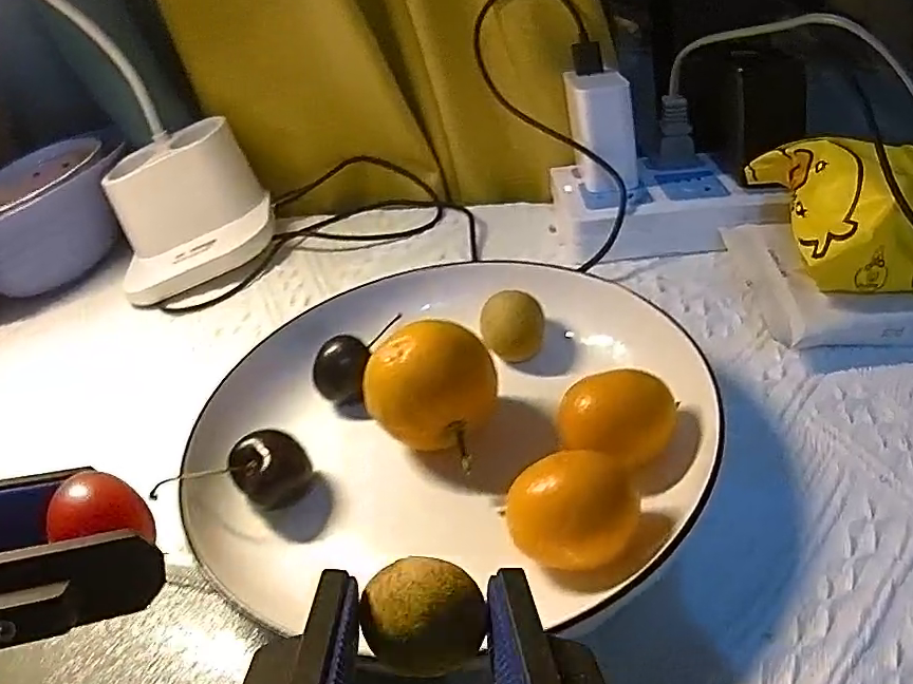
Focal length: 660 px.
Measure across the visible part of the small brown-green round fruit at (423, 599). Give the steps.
Real span ≈ 2.3 cm
Opposite edges: (423, 557), (423, 677)
Span in pixels = 677 - 557 = 120 px
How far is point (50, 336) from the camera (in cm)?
36.7
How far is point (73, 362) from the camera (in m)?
0.338
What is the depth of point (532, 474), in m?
0.175
